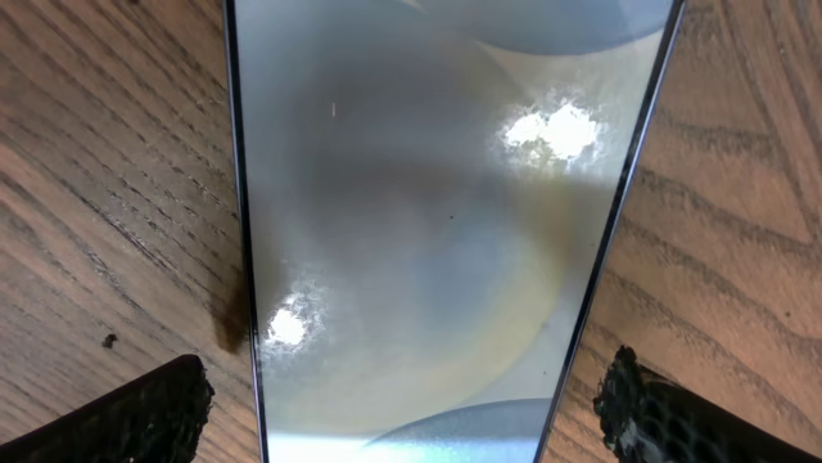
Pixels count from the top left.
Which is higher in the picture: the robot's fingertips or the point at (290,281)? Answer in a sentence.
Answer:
The point at (290,281) is higher in the picture.
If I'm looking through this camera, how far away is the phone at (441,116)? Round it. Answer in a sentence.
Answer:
The z-distance from the camera to the phone is 8 cm.
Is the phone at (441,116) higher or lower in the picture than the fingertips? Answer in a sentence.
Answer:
The phone at (441,116) is higher in the picture.
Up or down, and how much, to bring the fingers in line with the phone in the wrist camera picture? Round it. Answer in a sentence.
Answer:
To line the gripper up with the phone in its own frame, it must move 6 cm up.
